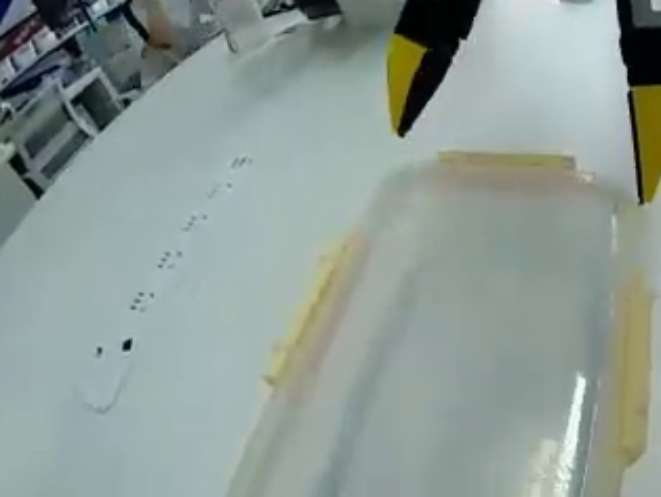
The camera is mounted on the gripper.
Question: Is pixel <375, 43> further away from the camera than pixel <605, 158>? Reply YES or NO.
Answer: YES

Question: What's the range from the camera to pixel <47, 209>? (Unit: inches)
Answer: In this image, the depth of pixel <47, 209> is roughly 26.9 inches.

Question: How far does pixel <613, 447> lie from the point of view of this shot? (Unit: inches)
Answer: In camera coordinates, pixel <613, 447> has a depth of 5.4 inches.

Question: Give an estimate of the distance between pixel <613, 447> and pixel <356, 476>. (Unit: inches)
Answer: The straight-line distance between pixel <613, 447> and pixel <356, 476> is 4.3 inches.

